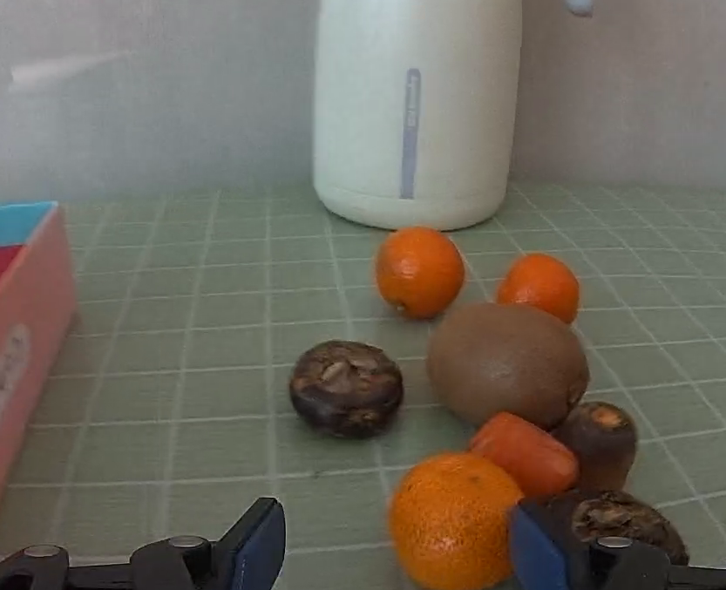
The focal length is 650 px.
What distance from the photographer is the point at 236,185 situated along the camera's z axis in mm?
472

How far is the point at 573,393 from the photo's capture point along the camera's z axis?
0.699 ft

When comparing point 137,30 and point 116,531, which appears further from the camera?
point 137,30

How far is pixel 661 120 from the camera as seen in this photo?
506mm

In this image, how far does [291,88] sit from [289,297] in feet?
0.710

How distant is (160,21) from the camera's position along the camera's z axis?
0.437m

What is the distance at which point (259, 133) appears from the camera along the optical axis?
48.4cm

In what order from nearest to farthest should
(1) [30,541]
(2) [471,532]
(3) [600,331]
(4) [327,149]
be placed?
(2) [471,532], (1) [30,541], (3) [600,331], (4) [327,149]

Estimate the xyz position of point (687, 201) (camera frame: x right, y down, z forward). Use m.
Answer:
(0.259, -0.080, 0.475)

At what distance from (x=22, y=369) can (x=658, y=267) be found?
0.345m

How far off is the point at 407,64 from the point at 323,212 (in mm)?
120

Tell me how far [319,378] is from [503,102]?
0.786 ft

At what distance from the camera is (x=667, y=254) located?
385mm

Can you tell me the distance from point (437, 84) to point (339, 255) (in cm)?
11.3

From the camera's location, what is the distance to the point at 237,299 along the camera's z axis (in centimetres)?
32.3

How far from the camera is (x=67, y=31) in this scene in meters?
0.429

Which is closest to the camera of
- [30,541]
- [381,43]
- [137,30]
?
[30,541]

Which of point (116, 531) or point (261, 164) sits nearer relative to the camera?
point (116, 531)

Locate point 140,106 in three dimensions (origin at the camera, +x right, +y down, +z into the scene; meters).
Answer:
(-0.169, -0.146, 0.463)

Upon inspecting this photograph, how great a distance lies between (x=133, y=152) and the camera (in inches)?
18.82

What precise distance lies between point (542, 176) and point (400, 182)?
19.6cm

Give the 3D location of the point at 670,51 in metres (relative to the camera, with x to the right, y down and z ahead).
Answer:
(0.255, -0.211, 0.480)

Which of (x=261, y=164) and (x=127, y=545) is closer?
(x=127, y=545)
